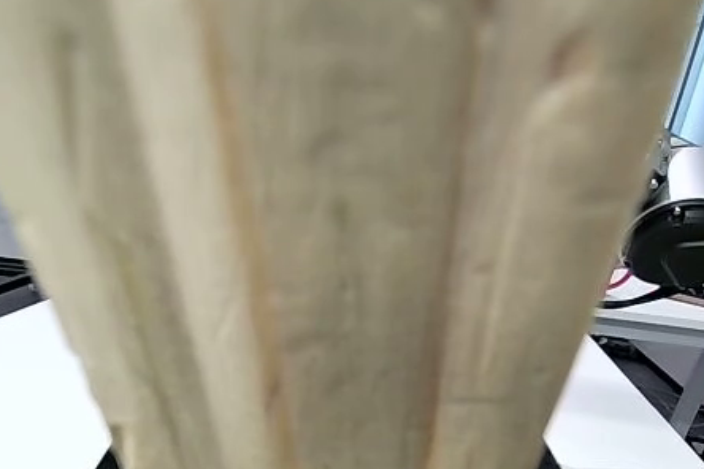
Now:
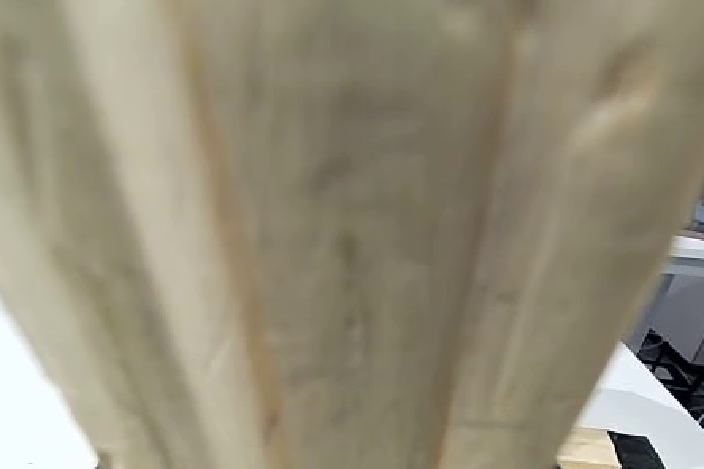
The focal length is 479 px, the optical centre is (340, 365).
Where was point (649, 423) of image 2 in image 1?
out of view
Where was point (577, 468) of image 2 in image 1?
out of view
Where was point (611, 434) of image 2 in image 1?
out of view
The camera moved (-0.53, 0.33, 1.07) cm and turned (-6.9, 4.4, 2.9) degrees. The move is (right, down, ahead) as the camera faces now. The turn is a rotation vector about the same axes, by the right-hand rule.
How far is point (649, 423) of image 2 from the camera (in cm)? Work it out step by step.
In image 1: out of view, so can't triangulate
Depth by eye ≈ 36.5 cm
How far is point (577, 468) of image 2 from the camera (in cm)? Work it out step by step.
In image 1: out of view, so can't triangulate
Depth by eye ≈ 29.0 cm
